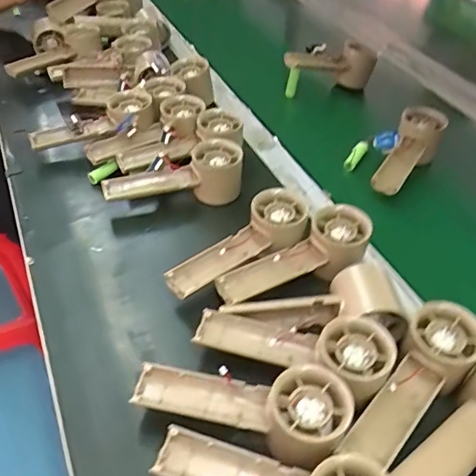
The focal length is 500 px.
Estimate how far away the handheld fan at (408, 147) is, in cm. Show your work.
Edge pixels: (430, 107), (388, 196)
Actual size ≈ 12.1 cm
Size in the image = √((430 - 388)² + (196 - 107)²) = 98 px
Depth = focal length × actual size / size in the image = 500 × 12.1 / 98 = 61.7 cm
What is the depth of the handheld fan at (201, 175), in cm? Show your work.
Edge pixels: (100, 183), (241, 182)
Actual size ≈ 16.1 cm
Size in the image = √((241 - 100)² + (183 - 182)²) = 141 px
Depth = focal length × actual size / size in the image = 500 × 16.1 / 141 = 57.1 cm
